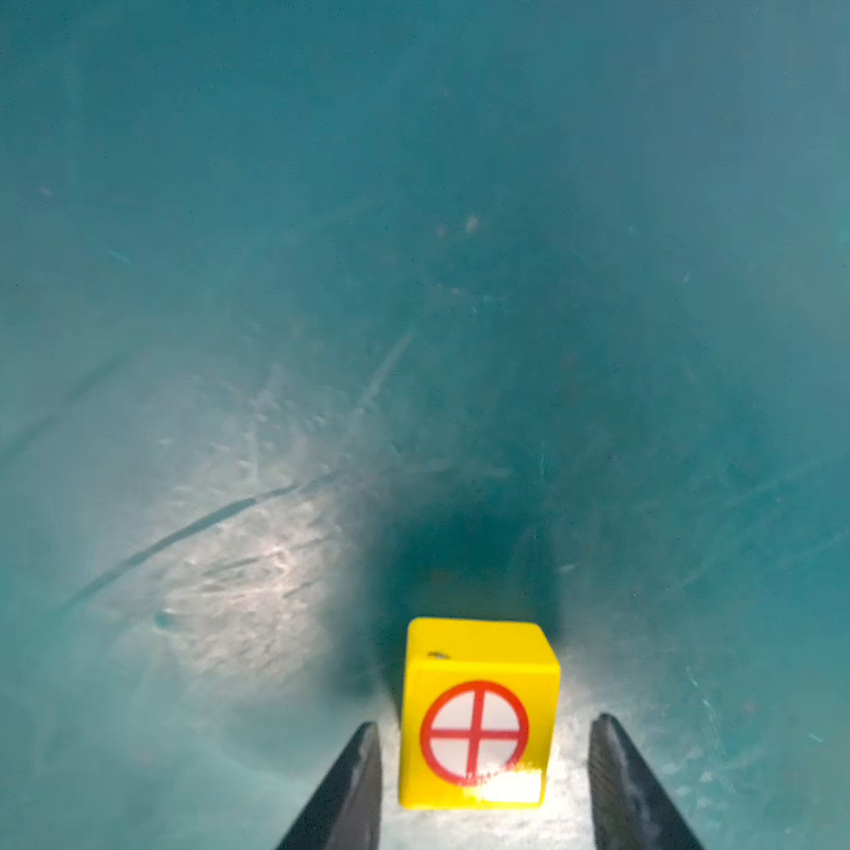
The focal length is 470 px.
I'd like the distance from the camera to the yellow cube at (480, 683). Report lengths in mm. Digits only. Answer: 87
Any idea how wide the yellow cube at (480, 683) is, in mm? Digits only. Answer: 28
